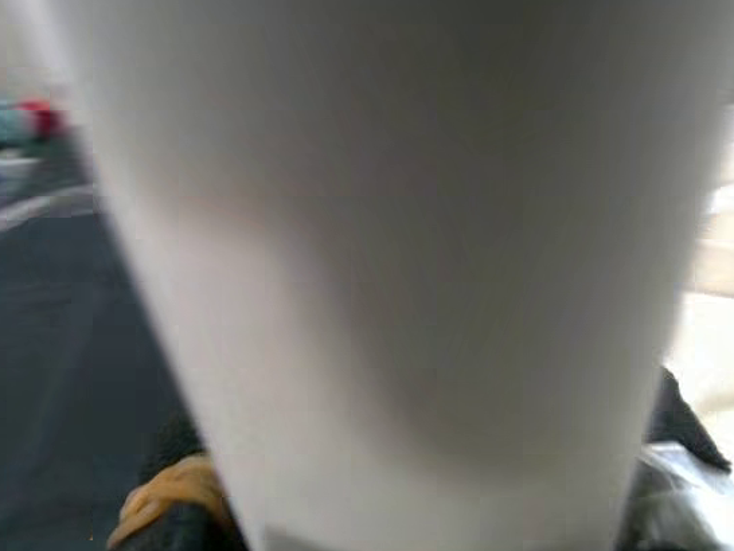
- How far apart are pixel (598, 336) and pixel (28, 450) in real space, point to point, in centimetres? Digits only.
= 33.9
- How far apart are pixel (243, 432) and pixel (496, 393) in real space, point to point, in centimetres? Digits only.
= 3.3
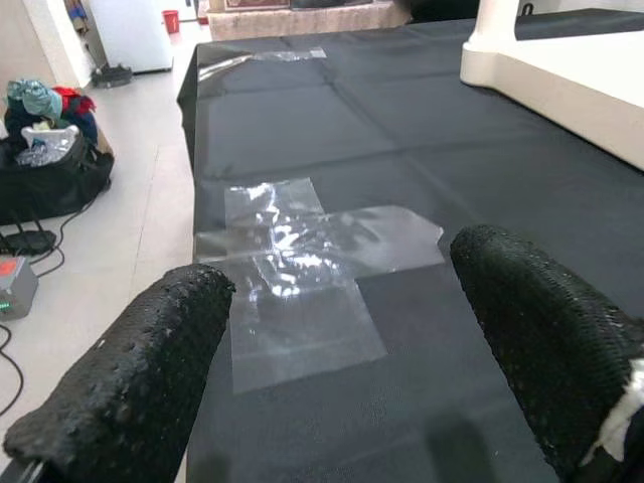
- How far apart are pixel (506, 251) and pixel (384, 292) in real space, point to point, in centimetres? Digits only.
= 10.5
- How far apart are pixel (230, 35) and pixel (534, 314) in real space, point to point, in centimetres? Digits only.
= 127.2
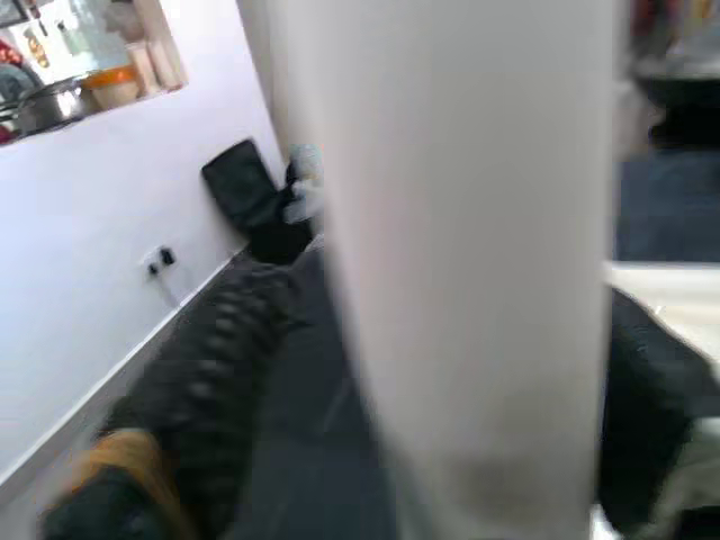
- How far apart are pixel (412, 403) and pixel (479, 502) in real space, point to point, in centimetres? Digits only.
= 1.8
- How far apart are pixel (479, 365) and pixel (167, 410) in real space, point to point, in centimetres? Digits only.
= 5.3
